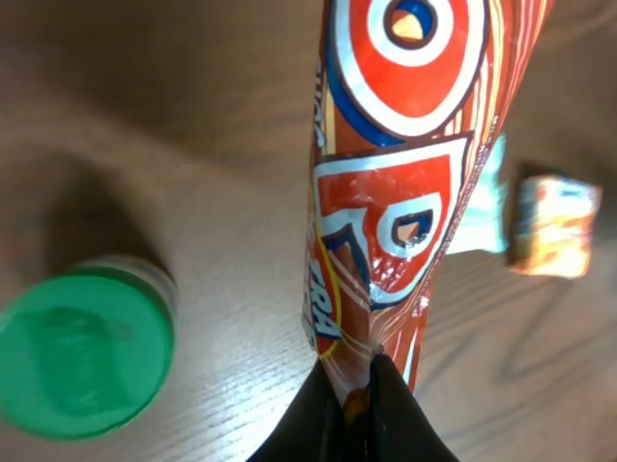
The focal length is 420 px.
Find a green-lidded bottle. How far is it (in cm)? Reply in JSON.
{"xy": [77, 342], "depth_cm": 16.1}
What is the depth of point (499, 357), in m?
0.335
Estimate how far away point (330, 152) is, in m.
0.075
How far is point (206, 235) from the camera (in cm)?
25.4
